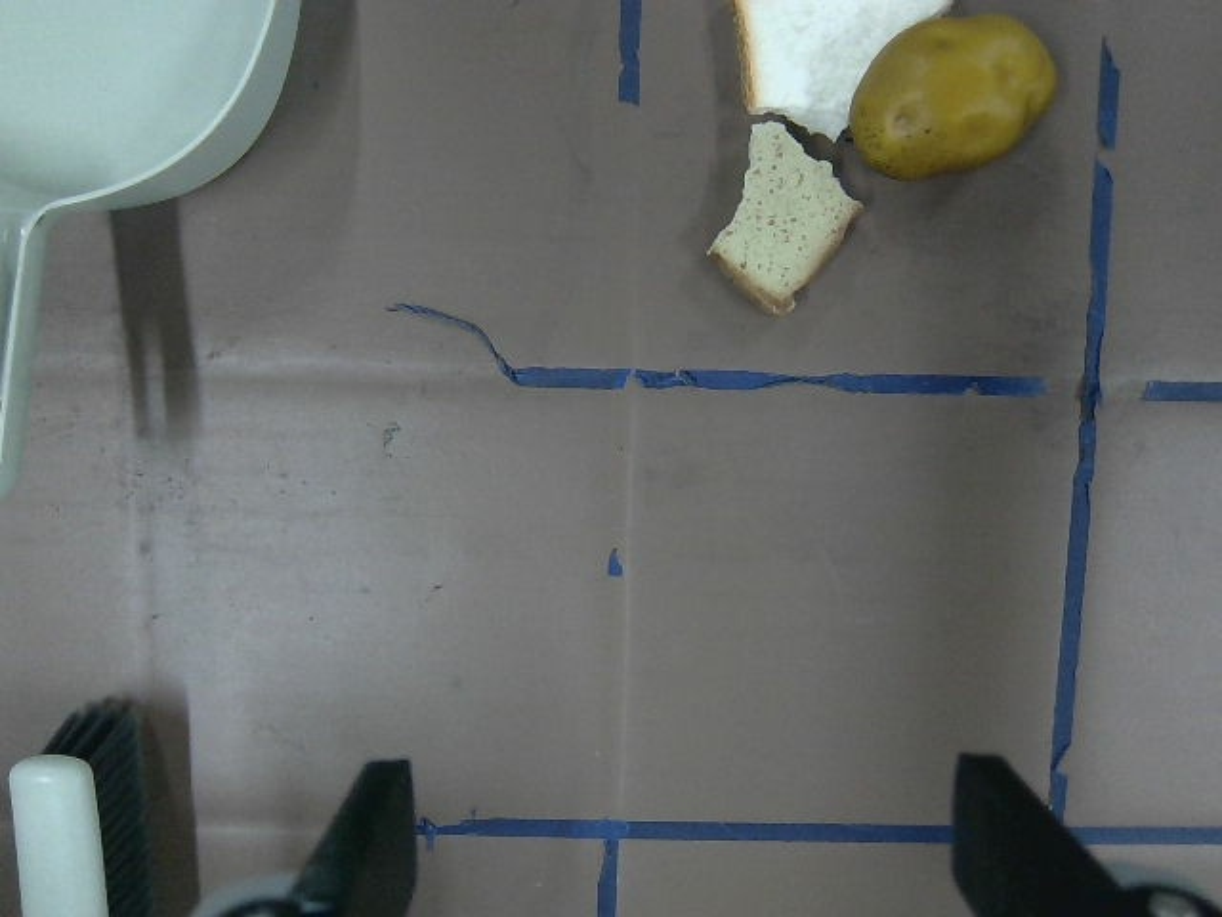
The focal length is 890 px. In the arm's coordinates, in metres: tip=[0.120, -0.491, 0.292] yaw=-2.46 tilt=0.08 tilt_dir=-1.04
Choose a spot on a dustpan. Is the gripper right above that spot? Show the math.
Dustpan: at (134, 104)
Going straight down, the gripper lands at: (634, 550)
Gap right in the picture ≈ -0.240 m
Gap up in the picture ≈ 0.227 m
Picture right, in the arm's axes = (cos(yaw), sin(yaw)) = (cos(-2.46), sin(-2.46)) = (-0.777, -0.630)
Picture up, in the arm's axes = (-sin(yaw), cos(yaw)) = (0.630, -0.777)
Move = gap right · picture right + gap up · picture up = -0.240 · (-0.777, -0.630) + 0.227 · (0.630, -0.777) = (0.329, -0.025) m
New position = tip + move = (0.120, -0.491) + (0.329, -0.025) = (0.449, -0.516) m
Length of the move = √(0.329² + (-0.025)²) = 0.330 m
Lined up (within 0.02 m)? 0.330 ≥ 0.02, so no
